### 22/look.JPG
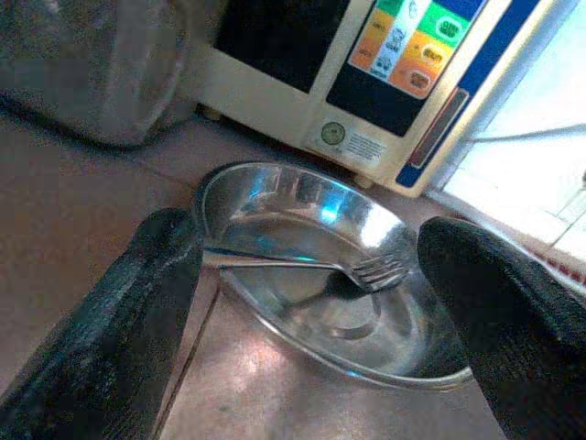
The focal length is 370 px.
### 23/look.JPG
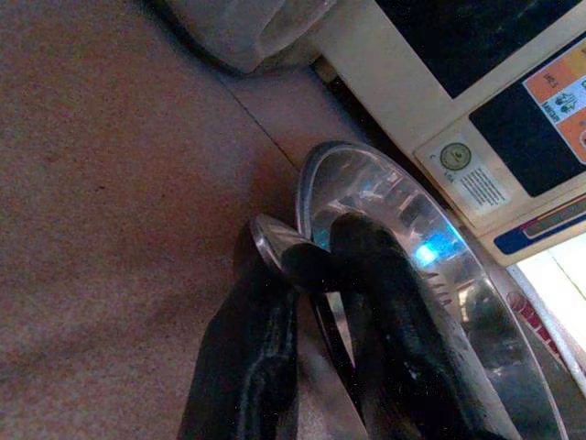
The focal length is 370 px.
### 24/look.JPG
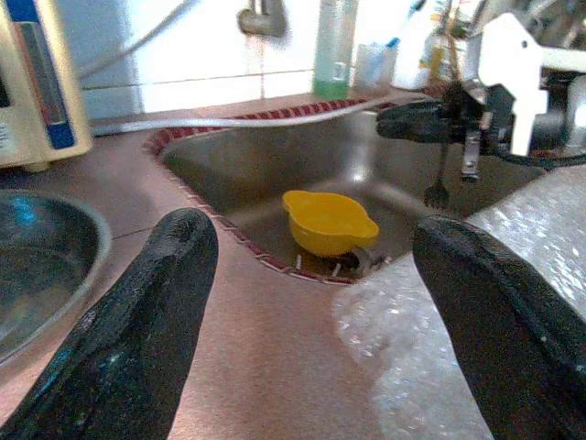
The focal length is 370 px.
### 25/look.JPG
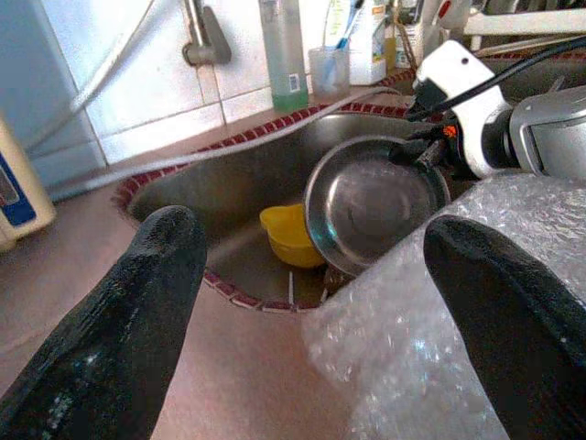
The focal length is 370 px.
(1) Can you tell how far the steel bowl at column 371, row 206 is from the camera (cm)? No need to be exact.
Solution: 43 centimeters
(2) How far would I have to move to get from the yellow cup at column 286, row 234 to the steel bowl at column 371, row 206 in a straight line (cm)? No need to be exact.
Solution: 12 centimeters
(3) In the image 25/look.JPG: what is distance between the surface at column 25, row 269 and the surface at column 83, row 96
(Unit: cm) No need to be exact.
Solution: 24 centimeters
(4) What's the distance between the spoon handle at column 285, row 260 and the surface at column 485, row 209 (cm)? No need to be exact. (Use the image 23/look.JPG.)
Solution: 22 centimeters
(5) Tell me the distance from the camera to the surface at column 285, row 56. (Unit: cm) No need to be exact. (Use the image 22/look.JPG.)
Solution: 27 centimeters
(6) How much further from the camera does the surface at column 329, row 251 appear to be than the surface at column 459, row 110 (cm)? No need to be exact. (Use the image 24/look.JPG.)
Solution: 20 centimeters
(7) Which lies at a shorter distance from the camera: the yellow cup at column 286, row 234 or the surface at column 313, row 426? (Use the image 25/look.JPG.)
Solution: the surface at column 313, row 426
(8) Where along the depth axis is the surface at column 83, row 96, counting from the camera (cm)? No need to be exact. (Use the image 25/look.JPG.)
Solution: 43 centimeters
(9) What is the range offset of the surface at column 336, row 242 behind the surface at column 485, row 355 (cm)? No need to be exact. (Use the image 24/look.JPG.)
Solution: 39 centimeters
